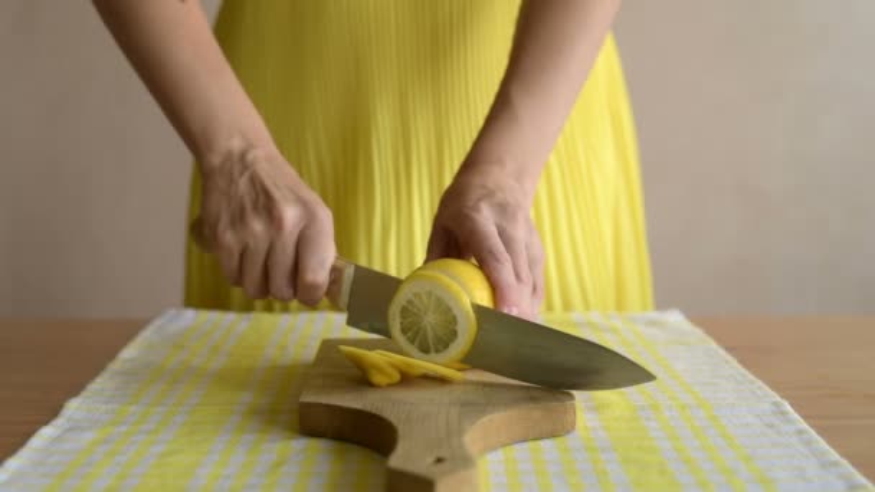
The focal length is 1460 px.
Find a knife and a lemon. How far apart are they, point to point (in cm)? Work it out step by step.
Knife: pixel (494, 338), depth ≈ 86.5 cm
Lemon: pixel (439, 310), depth ≈ 86.3 cm
Gap in the image plane ≈ 3.7 cm
Depth gap = 86.5 - 86.3 = 0.2 cm
Straight-line distance = √(gap in the image plane² + depth gap²) = √(3.7² + 0.2²) = 3.7 cm
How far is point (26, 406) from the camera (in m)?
0.89
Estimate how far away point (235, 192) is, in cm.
93.4
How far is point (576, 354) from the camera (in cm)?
84.8
